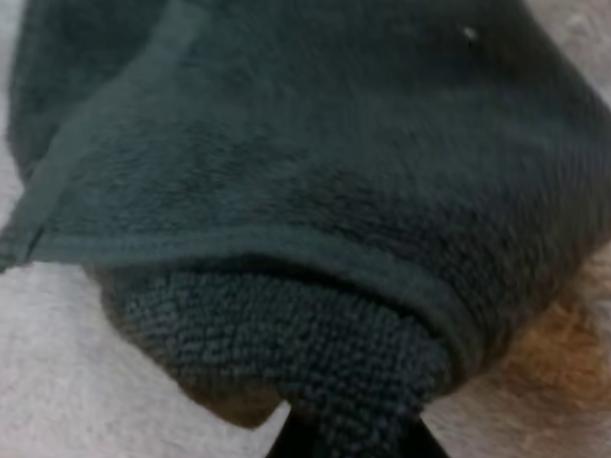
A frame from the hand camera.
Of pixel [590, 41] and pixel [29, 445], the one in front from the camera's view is pixel [590, 41].
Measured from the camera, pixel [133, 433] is 10.4 inches away.
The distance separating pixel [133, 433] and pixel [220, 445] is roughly 1.5 inches.
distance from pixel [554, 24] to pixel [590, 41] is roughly 0.5 inches
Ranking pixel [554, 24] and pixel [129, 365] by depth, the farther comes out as pixel [129, 365].
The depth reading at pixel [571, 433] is 9.5 inches.
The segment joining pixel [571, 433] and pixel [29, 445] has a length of 8.9 inches.
